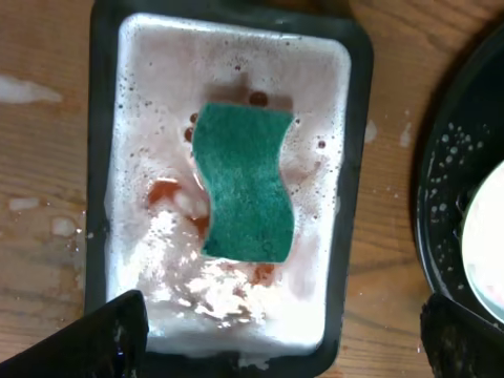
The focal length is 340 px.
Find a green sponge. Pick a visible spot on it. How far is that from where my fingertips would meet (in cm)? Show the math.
Where the fingertips would meet: pixel (282, 310), depth ≈ 9.5 cm
Green sponge: pixel (238, 132), depth ≈ 24.4 cm
Ahead = object depth - fingertip depth = 24.4 - 9.5 = 14.9 cm
Right of the fingertips ≈ -3.3 cm
Down from the fingertips ≈ -7.5 cm
Total distance = √(ahead² + right² + down²) = √(14.9² + (-3.3)² + (-7.5)²) = 17.0 cm
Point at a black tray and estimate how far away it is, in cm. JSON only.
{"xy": [104, 22], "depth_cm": 22.4}
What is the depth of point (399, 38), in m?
0.28
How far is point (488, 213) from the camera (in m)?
0.31
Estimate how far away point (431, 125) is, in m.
0.30
